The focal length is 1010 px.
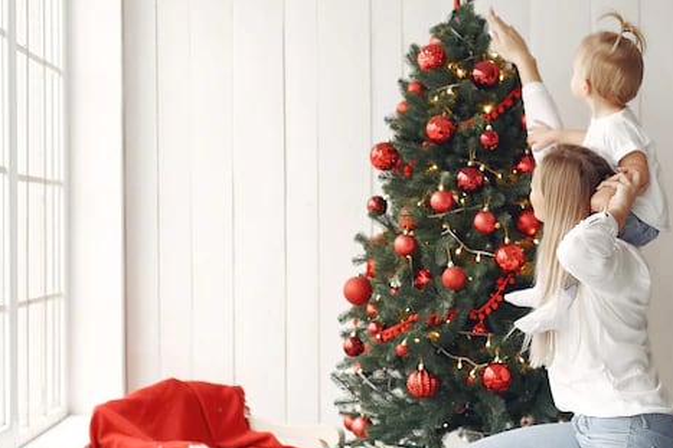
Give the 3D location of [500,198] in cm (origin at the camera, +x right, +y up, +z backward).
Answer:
(47, 7, -287)

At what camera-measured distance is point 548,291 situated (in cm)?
262

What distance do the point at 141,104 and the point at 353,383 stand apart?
4.38 ft

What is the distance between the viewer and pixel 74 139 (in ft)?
11.8

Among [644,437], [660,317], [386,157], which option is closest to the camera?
[644,437]

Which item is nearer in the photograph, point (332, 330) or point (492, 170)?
point (492, 170)

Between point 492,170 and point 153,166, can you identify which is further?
point 153,166

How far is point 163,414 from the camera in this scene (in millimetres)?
3261

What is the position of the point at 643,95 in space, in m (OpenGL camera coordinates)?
(1.09, 0.45, -3.58)

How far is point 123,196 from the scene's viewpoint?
3613 millimetres

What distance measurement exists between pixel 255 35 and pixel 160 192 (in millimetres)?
658

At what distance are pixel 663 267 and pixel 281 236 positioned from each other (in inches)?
53.6

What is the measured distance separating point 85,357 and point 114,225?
0.48 meters

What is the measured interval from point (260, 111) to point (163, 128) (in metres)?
0.35

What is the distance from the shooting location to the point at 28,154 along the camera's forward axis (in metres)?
3.23

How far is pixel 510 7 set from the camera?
3606 millimetres

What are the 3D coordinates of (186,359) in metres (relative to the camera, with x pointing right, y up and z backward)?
(-0.54, -0.49, -3.64)

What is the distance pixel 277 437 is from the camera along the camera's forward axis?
348 centimetres

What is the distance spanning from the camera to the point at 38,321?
3.31 meters

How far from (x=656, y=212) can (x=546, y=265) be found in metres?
0.34

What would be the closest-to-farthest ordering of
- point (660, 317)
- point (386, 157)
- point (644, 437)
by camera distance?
point (644, 437)
point (386, 157)
point (660, 317)

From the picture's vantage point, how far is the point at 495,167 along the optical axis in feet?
9.74
